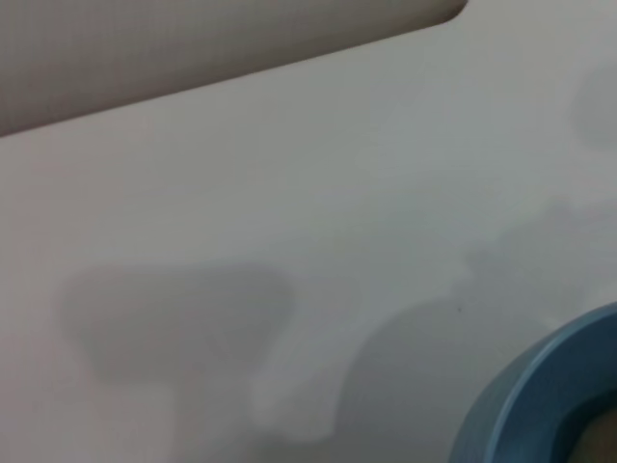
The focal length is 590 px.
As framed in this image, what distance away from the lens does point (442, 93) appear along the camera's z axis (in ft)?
1.22

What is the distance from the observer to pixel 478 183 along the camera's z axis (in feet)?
1.11

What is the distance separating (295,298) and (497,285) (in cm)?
10.7

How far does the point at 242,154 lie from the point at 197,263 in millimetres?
72

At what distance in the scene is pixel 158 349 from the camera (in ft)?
0.85

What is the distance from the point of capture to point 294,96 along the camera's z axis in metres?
0.35

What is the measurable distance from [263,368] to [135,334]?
58 mm

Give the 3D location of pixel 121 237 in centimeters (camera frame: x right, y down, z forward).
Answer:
(-8.7, 0.2, 28.4)

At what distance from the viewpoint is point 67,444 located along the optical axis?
0.23m

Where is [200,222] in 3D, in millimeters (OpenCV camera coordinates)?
(-51, -6, 295)

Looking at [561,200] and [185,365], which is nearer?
[185,365]

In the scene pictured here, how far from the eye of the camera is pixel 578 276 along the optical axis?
0.32 m

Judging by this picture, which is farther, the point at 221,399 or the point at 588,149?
the point at 588,149

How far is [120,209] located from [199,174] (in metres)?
0.04

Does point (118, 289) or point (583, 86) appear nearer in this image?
point (118, 289)

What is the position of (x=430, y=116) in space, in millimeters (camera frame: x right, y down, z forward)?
(78, -72, 360)

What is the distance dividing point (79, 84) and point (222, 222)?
5.17 inches

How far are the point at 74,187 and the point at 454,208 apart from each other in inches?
7.88

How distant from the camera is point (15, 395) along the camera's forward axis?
0.783ft

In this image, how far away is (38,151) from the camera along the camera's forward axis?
0.30m

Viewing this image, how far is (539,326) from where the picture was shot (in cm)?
29.7
